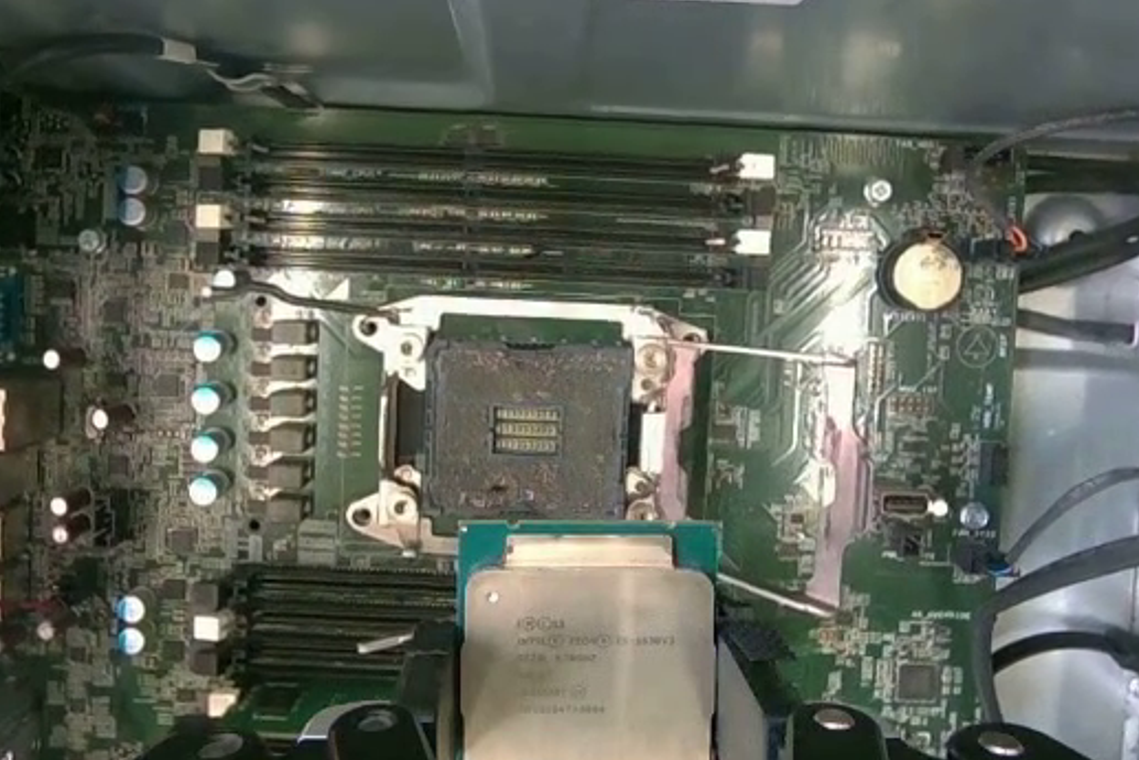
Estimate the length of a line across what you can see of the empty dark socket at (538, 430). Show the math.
True span ≈ 5.7 cm
Opposite edges: (428, 427), (624, 433)
Apparent span = sqrt((624 - 428)^2 + (433 - 427)^2) = 196 px
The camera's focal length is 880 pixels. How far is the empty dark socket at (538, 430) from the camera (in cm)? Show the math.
Depth = focal length * true span / apparent span = 880 * 5.7 / 196 = 25.6 cm
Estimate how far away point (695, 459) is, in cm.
25.9
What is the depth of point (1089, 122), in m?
0.22
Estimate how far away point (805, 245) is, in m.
0.26
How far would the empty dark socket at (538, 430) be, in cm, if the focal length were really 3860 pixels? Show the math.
Depth = focal length * true span / apparent span = 3860 * 5.7 / 196 = 112.3 cm
